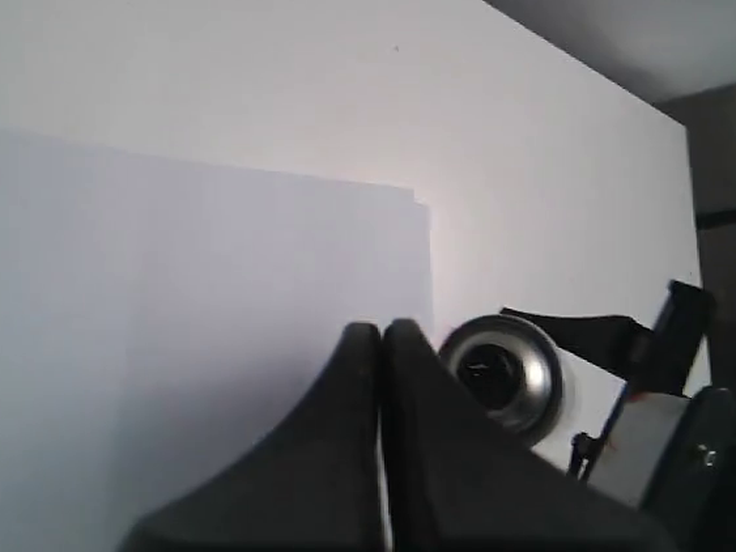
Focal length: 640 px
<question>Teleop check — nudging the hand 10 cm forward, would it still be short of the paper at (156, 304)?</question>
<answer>yes</answer>
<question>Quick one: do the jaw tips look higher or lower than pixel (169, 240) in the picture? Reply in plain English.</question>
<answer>In the picture, the jaw tips appear lower than pixel (169, 240).</answer>
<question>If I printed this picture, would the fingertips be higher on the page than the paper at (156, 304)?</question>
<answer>No.</answer>
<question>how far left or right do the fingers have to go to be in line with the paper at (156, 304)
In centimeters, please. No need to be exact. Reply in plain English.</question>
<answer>To line the gripper up with the paper at (156, 304), it needs to move 11 cm left.</answer>
